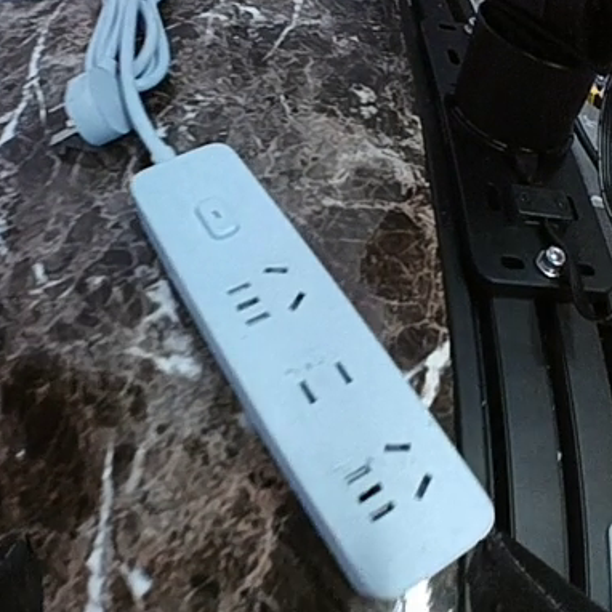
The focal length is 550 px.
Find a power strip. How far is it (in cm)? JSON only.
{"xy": [386, 489], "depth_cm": 14.3}
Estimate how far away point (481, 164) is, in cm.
23.5
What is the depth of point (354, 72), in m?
0.288
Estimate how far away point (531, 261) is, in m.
0.207
